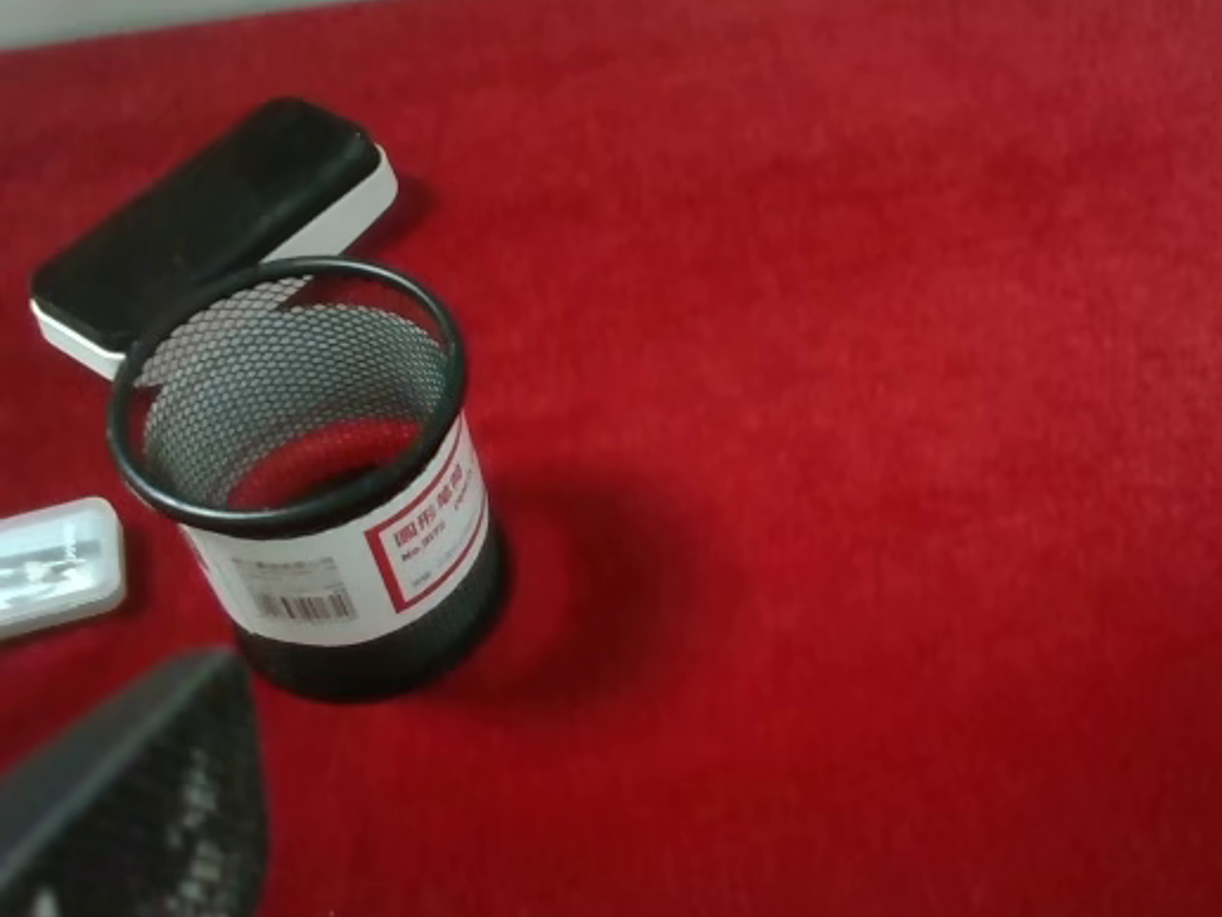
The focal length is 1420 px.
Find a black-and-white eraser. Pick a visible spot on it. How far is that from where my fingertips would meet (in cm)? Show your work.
Where the fingertips would meet: at (808, 742), depth ≈ 12.0 cm
Black-and-white eraser: at (216, 226), depth ≈ 49.8 cm
Forward = object depth − fingertip depth = 49.8 − 12.0 = 37.8 cm
Right of the fingertips ≈ -19.0 cm
Down from the fingertips ≈ -8.2 cm
Total distance = √(forward² + right² + down²) = √(37.8² + (-19.0)² + (-8.2)²) = 43.1 cm
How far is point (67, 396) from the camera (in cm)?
48.9
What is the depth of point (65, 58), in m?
0.618
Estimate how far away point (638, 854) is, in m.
0.376
